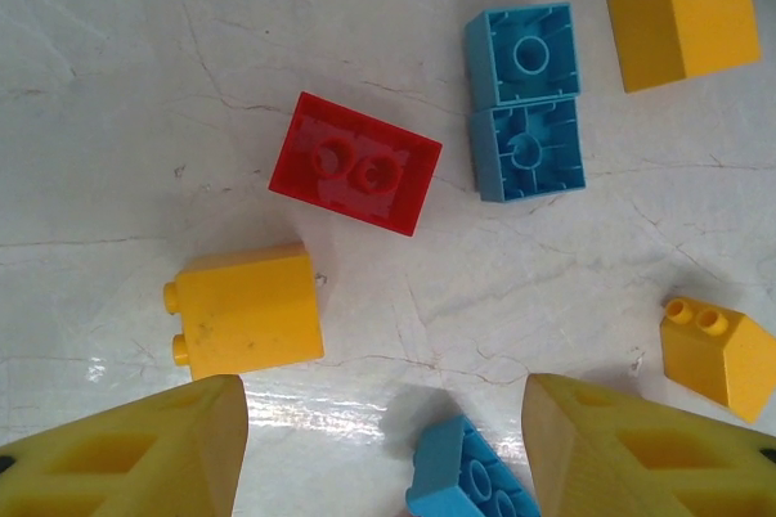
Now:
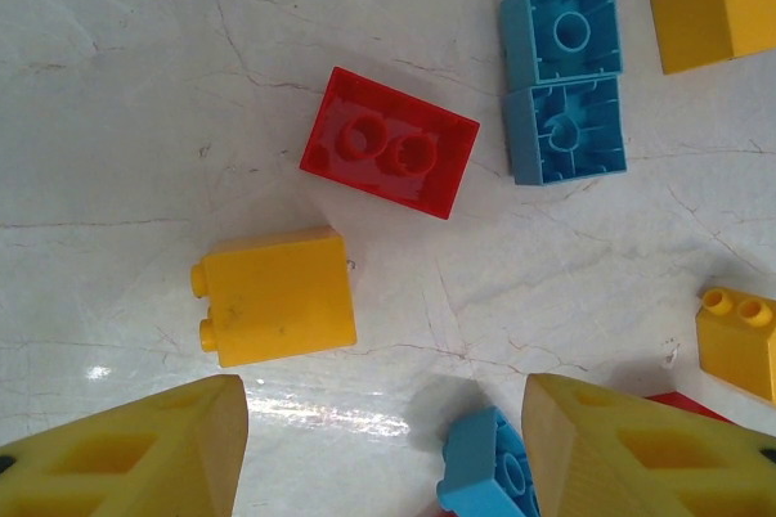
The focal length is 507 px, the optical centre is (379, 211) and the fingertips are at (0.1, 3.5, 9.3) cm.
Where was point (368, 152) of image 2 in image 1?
[335, 172]
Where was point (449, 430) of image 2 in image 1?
[419, 438]
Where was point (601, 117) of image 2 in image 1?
[562, 136]
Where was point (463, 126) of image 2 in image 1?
[426, 147]
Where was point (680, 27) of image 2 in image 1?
[638, 48]
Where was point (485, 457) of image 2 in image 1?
[451, 464]
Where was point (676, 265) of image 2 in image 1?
[640, 276]
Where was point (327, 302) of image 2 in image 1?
[296, 317]
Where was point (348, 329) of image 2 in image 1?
[316, 342]
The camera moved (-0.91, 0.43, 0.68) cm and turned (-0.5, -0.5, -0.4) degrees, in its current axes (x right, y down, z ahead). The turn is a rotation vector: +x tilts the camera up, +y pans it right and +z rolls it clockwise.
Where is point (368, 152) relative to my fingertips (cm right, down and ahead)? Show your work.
In image 1: (335, 172)
Lens distortion: small
Without the rotation = (335, 172) rotated by (0.5, 0.5, 0.4) degrees = (340, 167)
Shift in x = 340 - 368 = -28 px
Pixels from centre = 340 - 379 = -39 px
Depth = (focal length * move right - pixels from centre * move ahead) / shift = (507 * (-0.91) - (-39) * 0.68) / (-28) = (-461.37 - (-26.52)) / (-28) = -434.85 / (-28) = 15.5 cm
Right of the camera = (x - centre x) * depth / focal length = (368 - 379) * 15.5 / 507 = -0.3 cm
Down from the camera = (y - centre y) * depth / focal length = (152 - 211) * 15.5 / 507 = -1.8 cm
Offset = (right, down, depth) - fingertips = (-0.3, -1.8, 15.5) - (0.1, 3.5, 9.3) = (-0.4, -5.3, 6.2) cm
Would closing now pinch that exact spot? no
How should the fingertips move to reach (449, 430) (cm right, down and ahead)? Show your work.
In image 1: (419, 438)
Lens distortion: small
Without the rotation = (419, 438) rotated by (0.5, 0.5, 0.4) degrees = (422, 433)
Shift in x = 422 - 449 = -27 px
Pixels from centre = 422 - 379 = 43 px
Depth = (focal length * move right - pixels from centre * move ahead) / shift = (507 * (-0.91) - 43 * 0.68) / (-27) = (-461.37 - 29.24) / (-27) = -490.61 / (-27) = 18.2 cm
Right of the camera = (x - centre x) * depth / focal length = (449 - 379) * 18.2 / 507 = 2.5 cm
Down from the camera = (y - centre y) * depth / focal length = (430 - 211) * 18.2 / 507 = 7.9 cm
Offset = (right, down, depth) - fingertips = (2.5, 7.9, 18.2) - (0.1, 3.5, 9.3) = (2.4, 4.4, 8.9) cm
Would closing now pinch that exact spot? no
